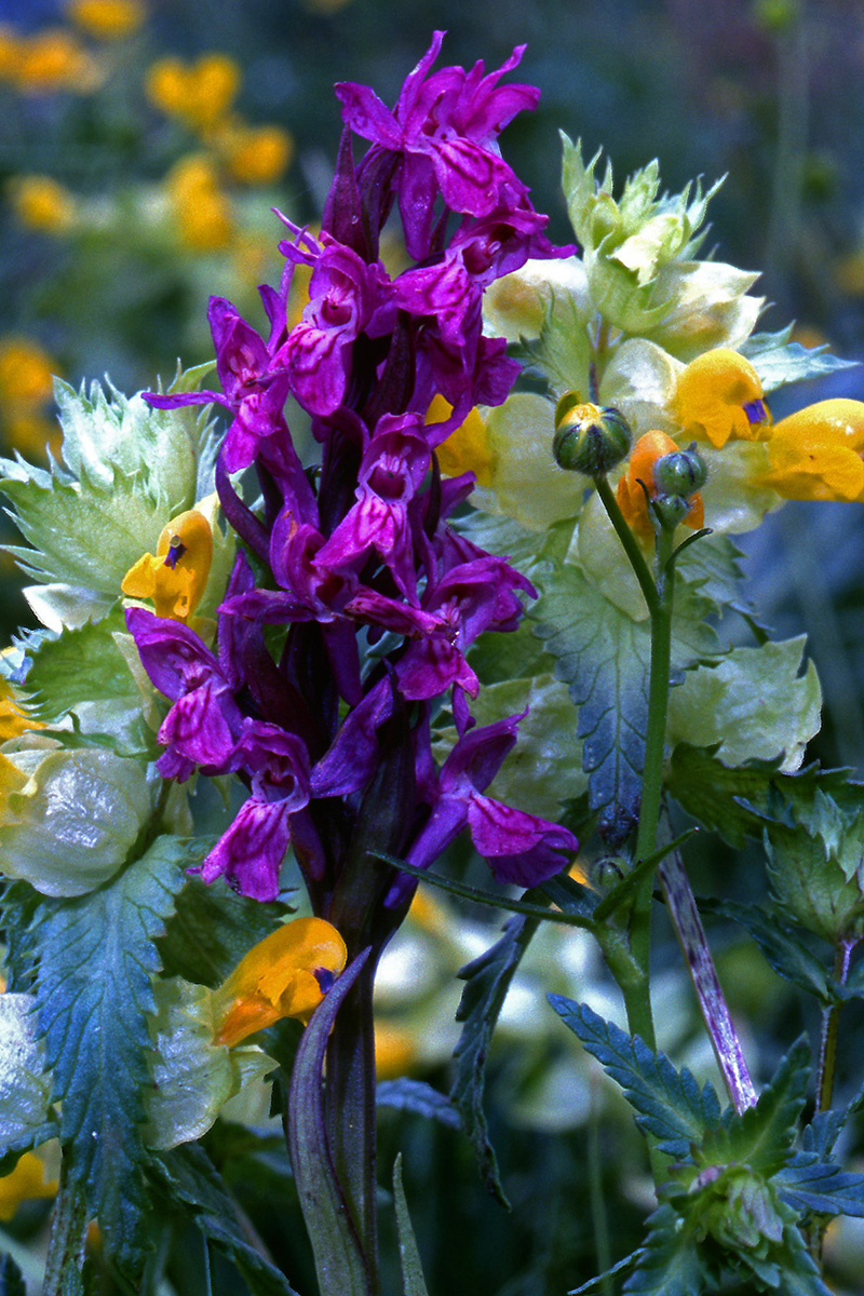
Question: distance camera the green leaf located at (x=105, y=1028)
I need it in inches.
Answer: 6.5 inches.

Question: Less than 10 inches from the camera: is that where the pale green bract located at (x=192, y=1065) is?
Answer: Yep.

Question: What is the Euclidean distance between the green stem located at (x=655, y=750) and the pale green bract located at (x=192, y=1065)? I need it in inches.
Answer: 2.1 inches.

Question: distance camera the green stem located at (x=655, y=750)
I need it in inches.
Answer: 6.6 inches.

